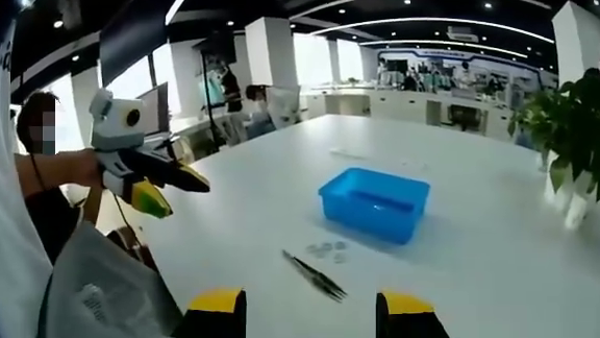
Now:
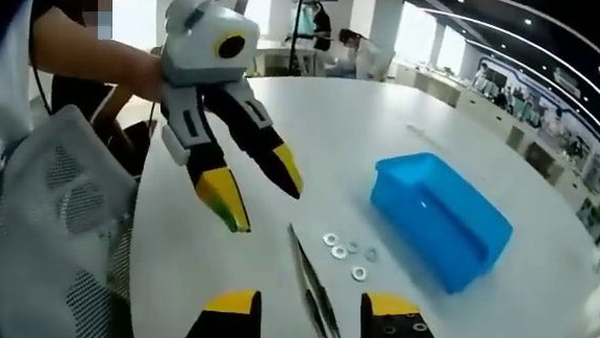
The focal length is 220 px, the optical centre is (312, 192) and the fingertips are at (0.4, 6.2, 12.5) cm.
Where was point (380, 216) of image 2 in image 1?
[335, 222]
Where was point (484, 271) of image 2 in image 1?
[418, 219]
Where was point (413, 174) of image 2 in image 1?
[345, 187]
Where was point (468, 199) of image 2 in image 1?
[390, 184]
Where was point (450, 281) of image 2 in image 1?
[400, 237]
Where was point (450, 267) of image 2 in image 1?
[396, 230]
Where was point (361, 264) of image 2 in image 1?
[337, 253]
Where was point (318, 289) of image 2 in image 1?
[319, 274]
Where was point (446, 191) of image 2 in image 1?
[373, 187]
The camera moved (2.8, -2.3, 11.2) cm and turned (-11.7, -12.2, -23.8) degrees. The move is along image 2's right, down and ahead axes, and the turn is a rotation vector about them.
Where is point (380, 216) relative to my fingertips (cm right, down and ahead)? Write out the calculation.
Match in image 1: (335, 222)
Lens distortion: small
With the camera's turn undone = (335, 222) rotated by (11.7, 12.2, 23.8) degrees = (377, 195)
Disparity in y = 195 - 216 = -21 px
Pixels from centre = 195 - 192 = 3 px
Depth = (focal length * move down - pixels from centre * move ahead) / disparity = (220 * (-2.3) - 3 * 11.2) / (-21) = (-506 - 33.6) / (-21) = -539.6 / (-21) = 25.7 cm
Right of the camera: about 8.2 cm
Down from the camera: about 2.9 cm
From the fingertips = (right, down, depth) - fingertips = (8.2, 2.9, 25.7) - (0.4, 6.2, 12.5) = (7.8, -3.3, 13.2) cm
Would the fingertips close on that exact spot? no
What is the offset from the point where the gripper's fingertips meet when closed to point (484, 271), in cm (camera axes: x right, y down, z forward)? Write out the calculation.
Match in image 1: (418, 219)
Lens distortion: too large to triangulate
Depth by eye: about 13.7 cm
Right of the camera: about 14.8 cm
Down from the camera: about 6.8 cm
From the fingertips = (right, down, depth) - fingertips = (14.8, 6.8, 13.7) - (0.4, 6.2, 12.5) = (14.4, 0.6, 1.2) cm
Would the fingertips close on that exact spot? no
